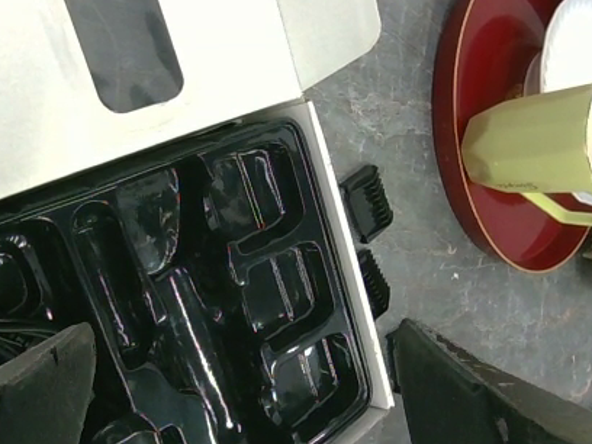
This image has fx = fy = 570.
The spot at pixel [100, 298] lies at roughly 256 mm from the camera.
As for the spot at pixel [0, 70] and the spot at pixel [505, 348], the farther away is the spot at pixel [505, 348].
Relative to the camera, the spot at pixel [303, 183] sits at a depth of 330 mm.
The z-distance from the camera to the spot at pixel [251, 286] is 317 mm.
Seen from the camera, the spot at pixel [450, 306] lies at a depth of 519 mm.
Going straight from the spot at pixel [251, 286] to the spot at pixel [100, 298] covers 89 mm.
